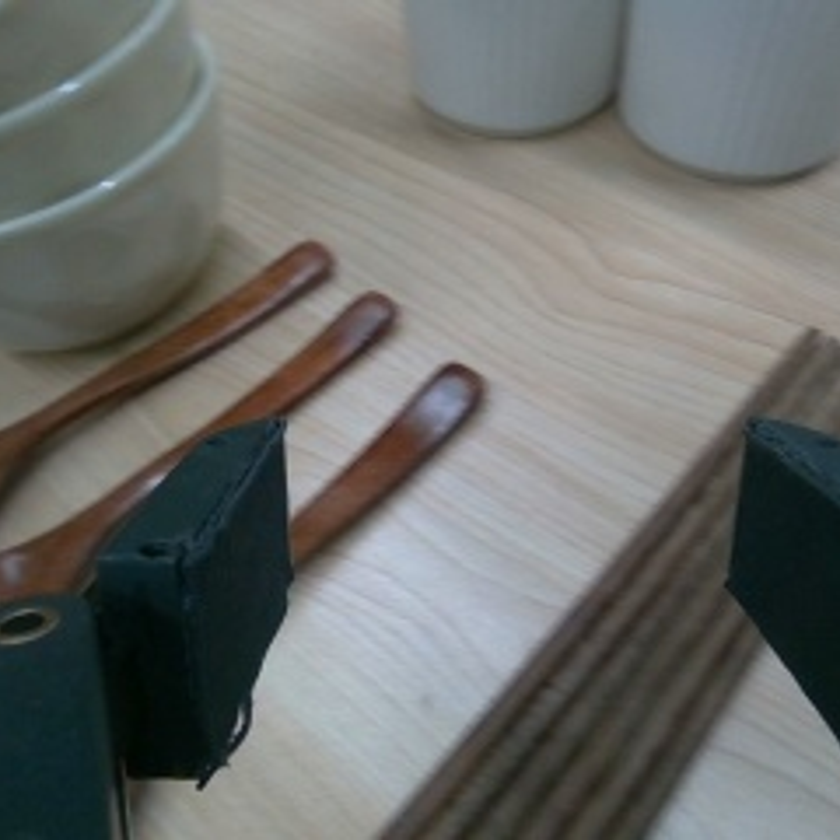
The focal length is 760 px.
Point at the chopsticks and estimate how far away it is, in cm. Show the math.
Location: (659, 575)
Endpoints: (604, 571), (737, 684)
Size in the image = sqrt((737 - 604)**2 + (684 - 571)**2) = 175 px
Physical size ~ 3.7 cm
Depth = focal length * physical size / size in the image = 760 * 3.7 / 175 = 16.1 cm
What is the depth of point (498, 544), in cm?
18.9
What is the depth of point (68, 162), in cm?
17.0
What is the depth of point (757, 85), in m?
0.234
